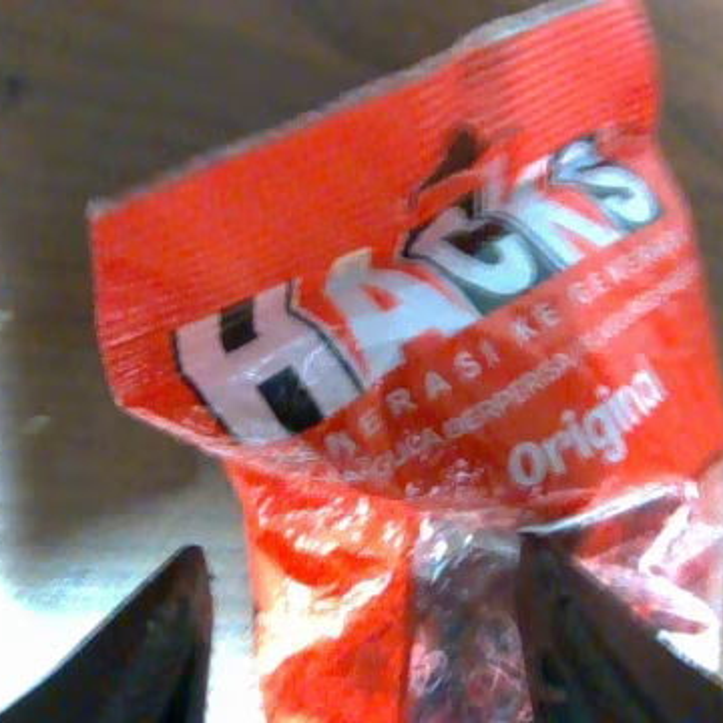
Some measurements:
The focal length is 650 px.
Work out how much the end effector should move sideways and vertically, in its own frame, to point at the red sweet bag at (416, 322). right 0.9 centimeters and up 4.0 centimeters
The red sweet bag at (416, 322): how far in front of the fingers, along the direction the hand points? about 0.7 centimeters
